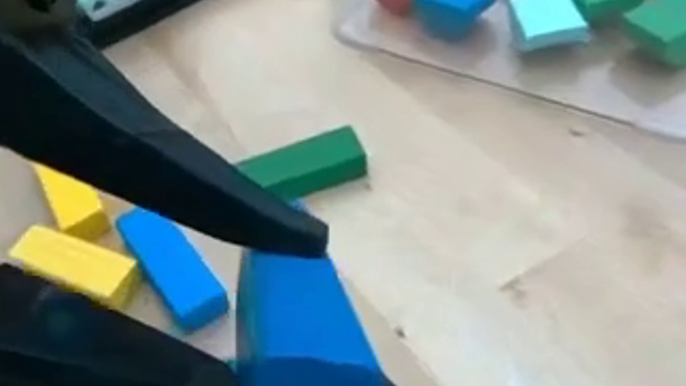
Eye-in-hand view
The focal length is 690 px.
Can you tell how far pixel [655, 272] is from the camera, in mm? 298 mm
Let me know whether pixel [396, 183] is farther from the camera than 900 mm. no
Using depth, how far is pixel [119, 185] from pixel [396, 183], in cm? 24.6 cm
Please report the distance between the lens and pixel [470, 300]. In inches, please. 11.7 in
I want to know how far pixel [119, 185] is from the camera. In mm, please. 110 mm
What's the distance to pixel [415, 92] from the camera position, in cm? 39.5 cm
